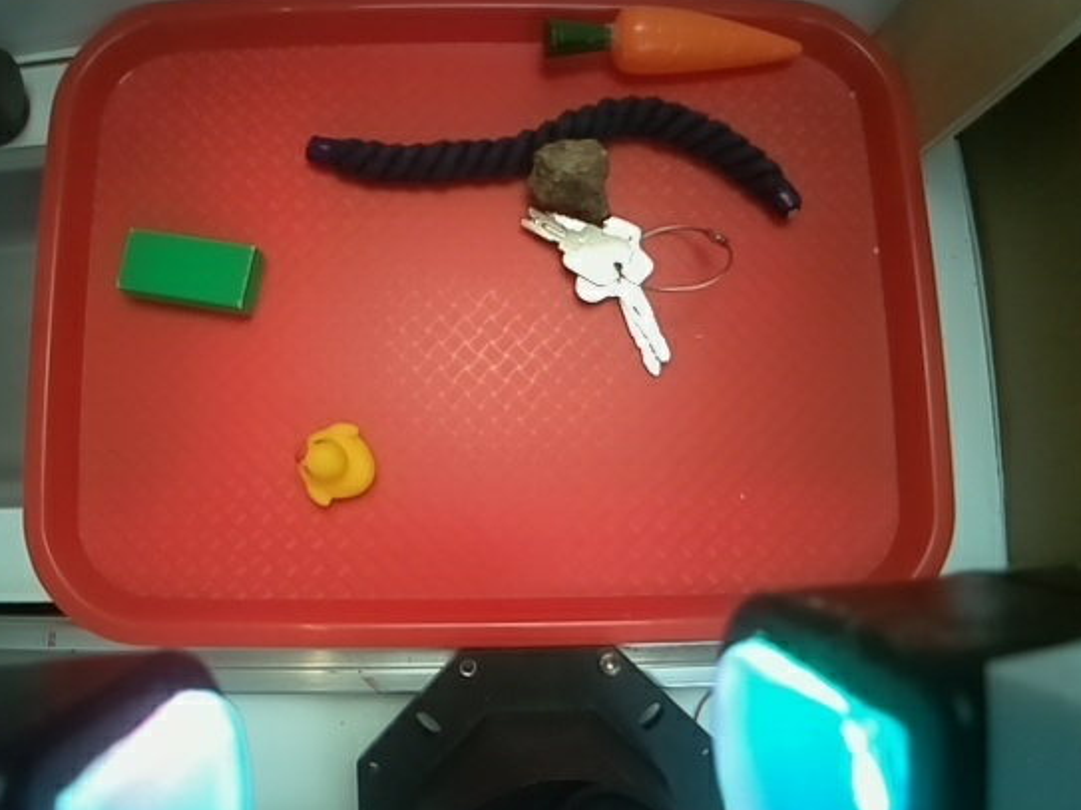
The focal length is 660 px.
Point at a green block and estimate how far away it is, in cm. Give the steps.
Pixel: (192, 273)
Endpoints: (122, 262), (260, 281)
Size in the image = √((260 - 122)² + (281 - 262)²) = 139 px
Real size ≈ 6.1 cm
Depth = focal length × real size / size in the image = 660 × 6.1 / 139 = 29.0 cm
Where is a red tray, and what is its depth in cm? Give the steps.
Pixel: (476, 550)
Endpoints: (34, 318), (936, 318)
Size in the image = 936 - 34 = 902 px
Real size ≈ 40.1 cm
Depth = focal length × real size / size in the image = 660 × 40.1 / 902 = 29.3 cm
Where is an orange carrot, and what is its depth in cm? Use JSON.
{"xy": [687, 40], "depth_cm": 29.2}
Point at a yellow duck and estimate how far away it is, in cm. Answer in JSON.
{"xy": [335, 466], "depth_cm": 26.5}
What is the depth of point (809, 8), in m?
0.30
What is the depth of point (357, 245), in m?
0.29
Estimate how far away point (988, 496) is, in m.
0.29
